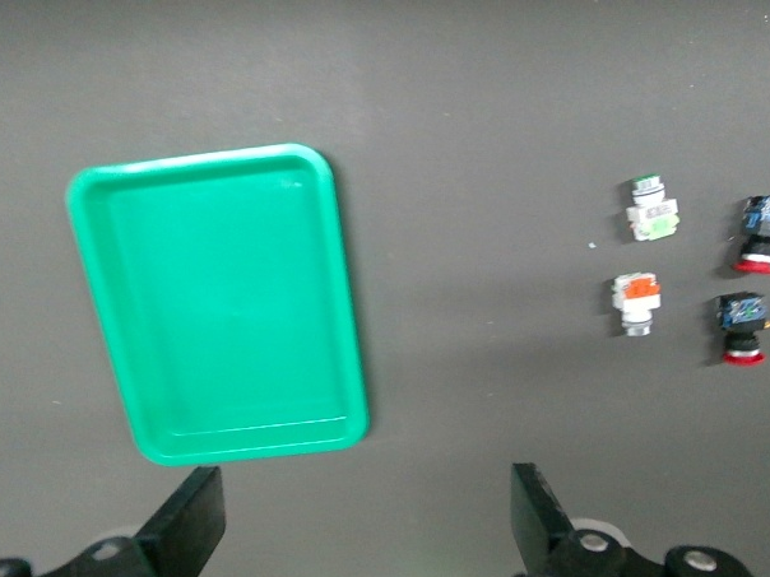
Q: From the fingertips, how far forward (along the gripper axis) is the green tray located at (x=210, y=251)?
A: 14.5 in along the approach axis.
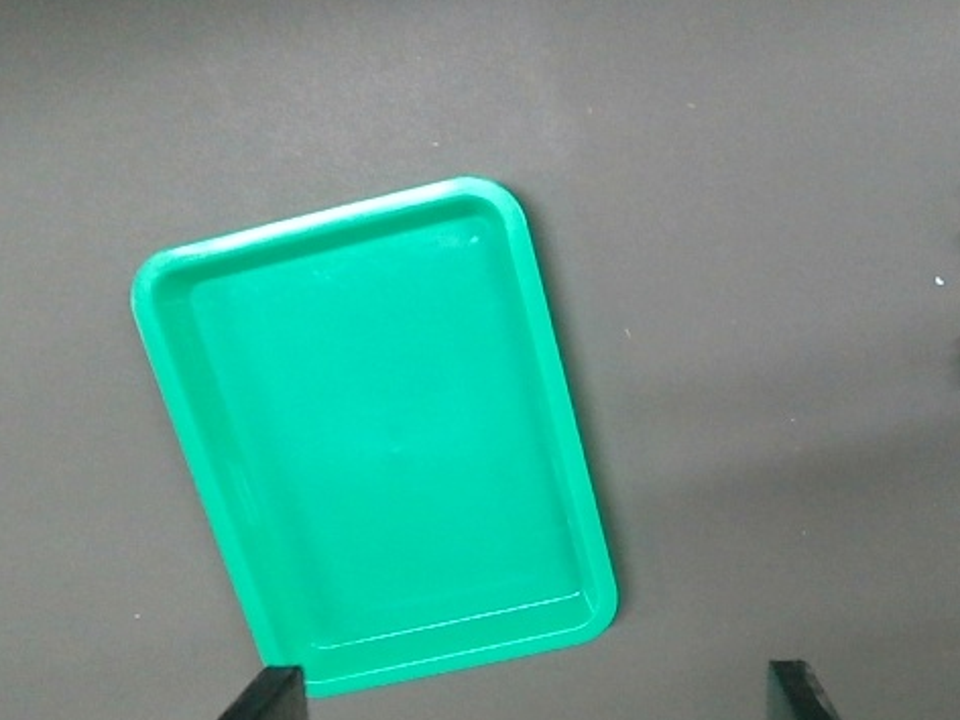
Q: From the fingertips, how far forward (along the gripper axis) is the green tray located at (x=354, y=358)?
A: 15.2 in along the approach axis.
